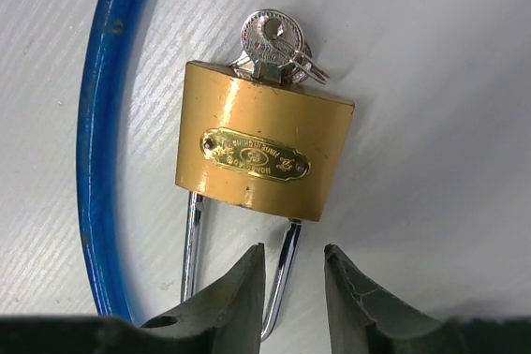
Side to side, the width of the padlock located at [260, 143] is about 6 cm.
